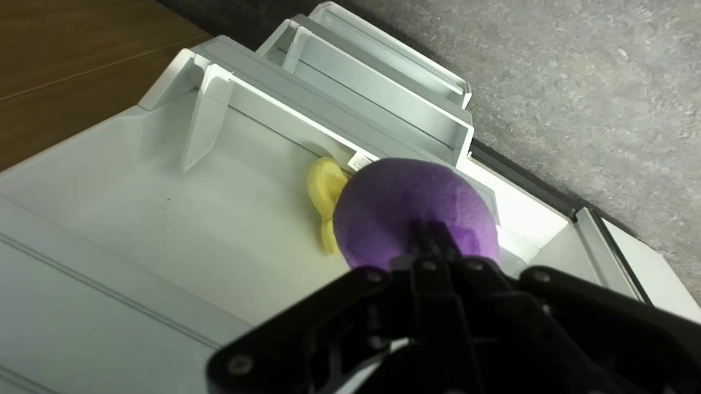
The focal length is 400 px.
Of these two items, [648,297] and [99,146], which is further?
[648,297]

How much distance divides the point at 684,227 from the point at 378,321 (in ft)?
5.244

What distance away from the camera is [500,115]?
128.2cm

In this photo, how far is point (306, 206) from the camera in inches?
22.37

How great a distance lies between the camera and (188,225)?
45.5 cm

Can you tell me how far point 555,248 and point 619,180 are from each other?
328mm

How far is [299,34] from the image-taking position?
700mm

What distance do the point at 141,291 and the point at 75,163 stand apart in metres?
0.231

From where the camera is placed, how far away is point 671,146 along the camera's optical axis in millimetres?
1205

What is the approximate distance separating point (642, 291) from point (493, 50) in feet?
2.481

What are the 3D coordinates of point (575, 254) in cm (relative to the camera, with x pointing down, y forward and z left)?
(15.9, 112.4, -62.3)

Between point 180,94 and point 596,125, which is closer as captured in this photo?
point 180,94

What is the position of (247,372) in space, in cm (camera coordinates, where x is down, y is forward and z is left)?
(3.7, 8.4, 2.2)

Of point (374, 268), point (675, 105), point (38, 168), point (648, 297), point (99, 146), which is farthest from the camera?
point (675, 105)

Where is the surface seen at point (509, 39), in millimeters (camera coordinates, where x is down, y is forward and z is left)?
(-466, 1182, -462)

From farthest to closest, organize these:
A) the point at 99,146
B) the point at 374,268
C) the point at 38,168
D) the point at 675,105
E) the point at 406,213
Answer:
the point at 675,105, the point at 99,146, the point at 38,168, the point at 406,213, the point at 374,268

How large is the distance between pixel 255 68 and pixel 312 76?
34.5 centimetres

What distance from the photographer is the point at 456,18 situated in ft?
3.914

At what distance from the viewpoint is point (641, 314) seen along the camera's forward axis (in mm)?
102

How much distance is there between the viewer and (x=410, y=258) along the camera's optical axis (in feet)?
0.505

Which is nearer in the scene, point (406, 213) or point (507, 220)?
point (406, 213)

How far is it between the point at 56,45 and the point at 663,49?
1.506 metres

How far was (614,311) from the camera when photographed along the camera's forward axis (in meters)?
0.103
